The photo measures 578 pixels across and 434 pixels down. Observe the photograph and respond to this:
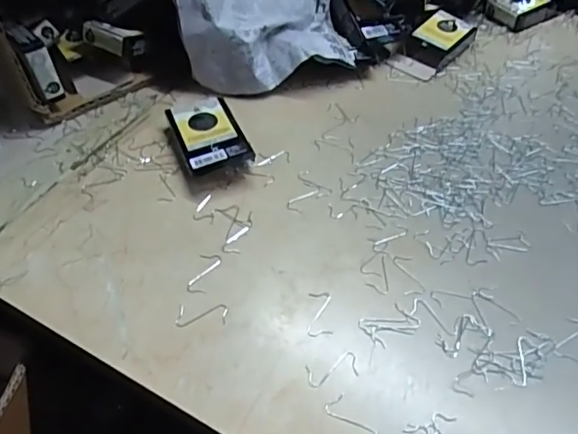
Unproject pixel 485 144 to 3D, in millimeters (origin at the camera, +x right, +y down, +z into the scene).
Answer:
(184, -68, 480)

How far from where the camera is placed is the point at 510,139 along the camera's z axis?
1.587 feet

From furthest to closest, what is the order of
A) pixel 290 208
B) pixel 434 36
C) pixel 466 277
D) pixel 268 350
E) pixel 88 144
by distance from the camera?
pixel 434 36
pixel 88 144
pixel 290 208
pixel 466 277
pixel 268 350

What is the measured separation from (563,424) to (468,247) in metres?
0.139

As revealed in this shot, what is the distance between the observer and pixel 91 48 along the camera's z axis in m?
0.510

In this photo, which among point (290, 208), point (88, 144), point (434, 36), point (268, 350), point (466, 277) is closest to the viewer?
point (268, 350)

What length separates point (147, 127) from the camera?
0.495 meters

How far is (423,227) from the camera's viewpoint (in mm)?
418

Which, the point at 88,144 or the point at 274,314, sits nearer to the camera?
the point at 274,314

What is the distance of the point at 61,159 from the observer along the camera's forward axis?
1.539 feet

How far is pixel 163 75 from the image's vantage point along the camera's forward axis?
1.775 feet

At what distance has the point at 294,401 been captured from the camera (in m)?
0.330

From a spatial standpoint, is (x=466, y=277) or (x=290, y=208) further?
(x=290, y=208)

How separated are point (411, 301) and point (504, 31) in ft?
1.330

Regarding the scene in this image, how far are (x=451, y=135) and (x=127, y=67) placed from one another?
33.1 centimetres

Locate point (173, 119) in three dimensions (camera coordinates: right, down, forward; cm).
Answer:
(-10.4, -8.8, 47.2)

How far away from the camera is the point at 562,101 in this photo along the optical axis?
1.713 feet

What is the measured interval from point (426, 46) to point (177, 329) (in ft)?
1.289

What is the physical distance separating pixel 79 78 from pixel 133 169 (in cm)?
12.7

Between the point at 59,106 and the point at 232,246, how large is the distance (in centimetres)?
23.1

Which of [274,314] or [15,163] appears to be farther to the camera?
[15,163]

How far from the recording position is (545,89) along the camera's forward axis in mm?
535

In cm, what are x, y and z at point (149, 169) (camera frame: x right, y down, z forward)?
(-12.2, -4.2, 46.0)
